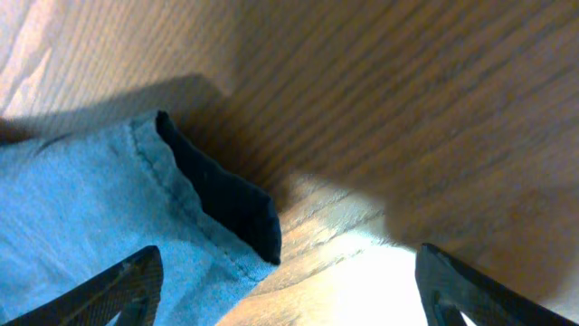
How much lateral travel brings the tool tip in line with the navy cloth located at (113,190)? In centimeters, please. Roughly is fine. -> left 8
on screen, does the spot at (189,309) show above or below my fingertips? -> Below
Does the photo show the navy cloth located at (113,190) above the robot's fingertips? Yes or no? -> Yes
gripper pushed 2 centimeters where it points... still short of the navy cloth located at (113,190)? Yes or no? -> Yes
